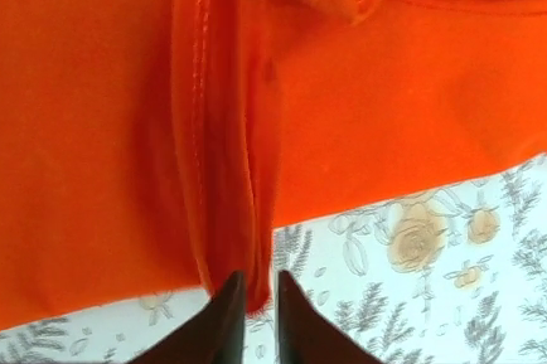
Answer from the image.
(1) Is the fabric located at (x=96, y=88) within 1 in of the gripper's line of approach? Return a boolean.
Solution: false
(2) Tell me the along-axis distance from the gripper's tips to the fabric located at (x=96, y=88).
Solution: about 5.2 cm
